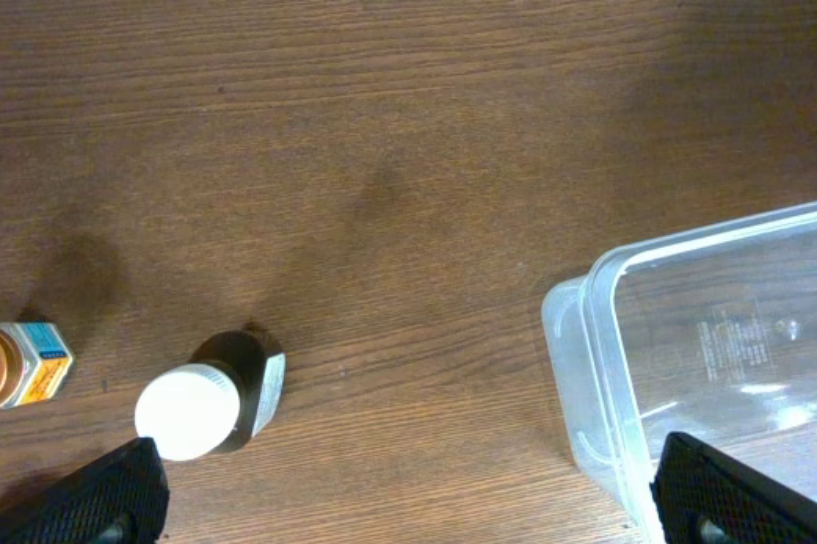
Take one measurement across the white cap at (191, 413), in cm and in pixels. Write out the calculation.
Real size ≈ 3.0 cm
Edges: (156, 378), (220, 442)
Apparent size = √((220 − 156)² + (442 − 378)²) = 91 px
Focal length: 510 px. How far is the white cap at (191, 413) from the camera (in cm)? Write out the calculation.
Distance = focal length × real size ÷ apparent size = 510 × 3.0 ÷ 91 = 16.8 cm
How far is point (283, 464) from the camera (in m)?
0.273
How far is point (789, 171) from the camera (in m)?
0.313
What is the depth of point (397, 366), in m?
0.283
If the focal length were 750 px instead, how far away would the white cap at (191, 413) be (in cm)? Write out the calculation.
Distance = focal length × real size ÷ apparent size = 750 × 3.0 ÷ 91 = 24.7 cm
